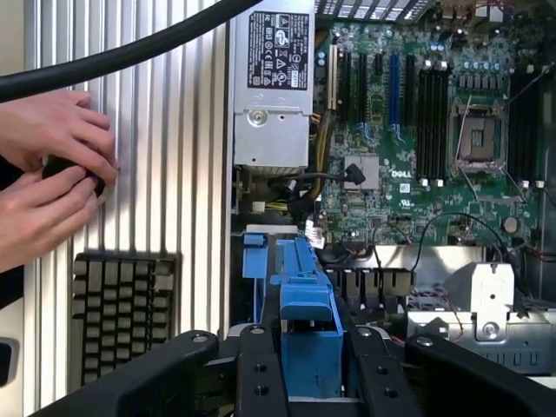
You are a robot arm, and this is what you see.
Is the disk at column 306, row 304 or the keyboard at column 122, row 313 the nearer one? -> The disk
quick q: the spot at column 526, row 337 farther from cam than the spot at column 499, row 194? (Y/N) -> N
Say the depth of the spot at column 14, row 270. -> 46.2 cm
